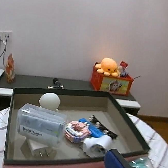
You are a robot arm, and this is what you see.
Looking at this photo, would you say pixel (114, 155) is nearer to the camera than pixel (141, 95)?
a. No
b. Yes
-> b
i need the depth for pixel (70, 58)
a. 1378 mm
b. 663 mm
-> a
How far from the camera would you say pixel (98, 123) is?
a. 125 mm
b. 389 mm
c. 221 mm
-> b
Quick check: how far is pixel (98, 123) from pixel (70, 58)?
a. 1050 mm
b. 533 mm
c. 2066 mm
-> a
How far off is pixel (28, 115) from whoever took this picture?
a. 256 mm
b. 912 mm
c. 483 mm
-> a
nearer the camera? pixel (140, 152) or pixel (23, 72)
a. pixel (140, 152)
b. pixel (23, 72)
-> a
